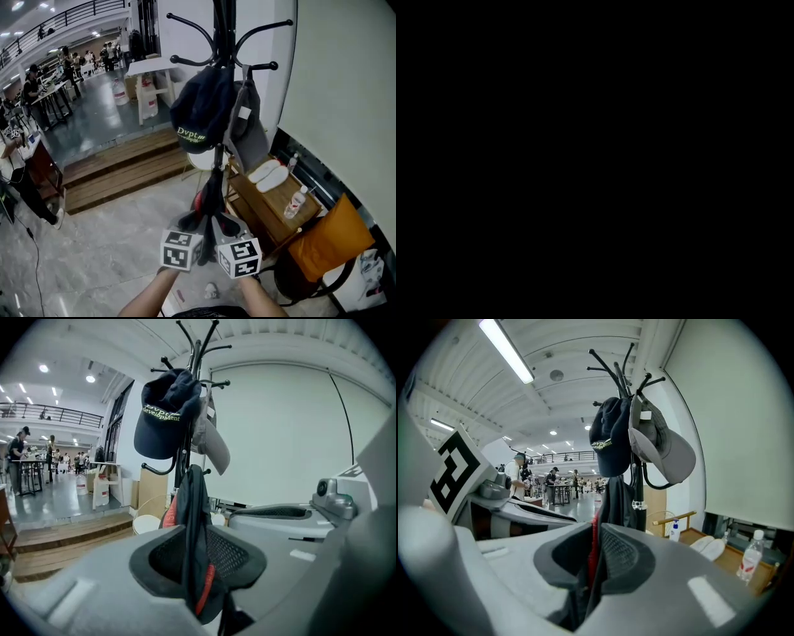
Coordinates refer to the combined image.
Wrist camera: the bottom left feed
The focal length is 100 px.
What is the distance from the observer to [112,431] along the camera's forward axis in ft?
10.48

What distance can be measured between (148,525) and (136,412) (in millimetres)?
2134

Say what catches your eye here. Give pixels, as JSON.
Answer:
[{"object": "cloth", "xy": [193, 508]}]

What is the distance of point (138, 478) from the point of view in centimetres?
149.9

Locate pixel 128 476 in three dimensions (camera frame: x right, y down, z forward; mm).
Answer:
(-1346, -25, 1662)

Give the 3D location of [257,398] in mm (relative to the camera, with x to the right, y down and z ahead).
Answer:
(693, -900, 852)

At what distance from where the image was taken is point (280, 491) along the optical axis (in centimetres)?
80.7

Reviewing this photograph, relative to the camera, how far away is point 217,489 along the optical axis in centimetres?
108.4

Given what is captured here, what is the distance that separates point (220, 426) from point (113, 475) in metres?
2.19

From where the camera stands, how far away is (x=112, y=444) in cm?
307.1

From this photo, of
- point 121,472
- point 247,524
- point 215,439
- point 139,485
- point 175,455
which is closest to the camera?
point 247,524

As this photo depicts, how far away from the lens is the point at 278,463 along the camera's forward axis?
814mm

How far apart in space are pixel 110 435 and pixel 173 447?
208.20 inches

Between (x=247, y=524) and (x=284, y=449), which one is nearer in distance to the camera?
(x=247, y=524)

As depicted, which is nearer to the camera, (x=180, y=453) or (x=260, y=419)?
(x=180, y=453)

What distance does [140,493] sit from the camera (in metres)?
1.41

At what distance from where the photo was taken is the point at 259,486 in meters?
0.90

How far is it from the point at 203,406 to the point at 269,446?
95.1 centimetres
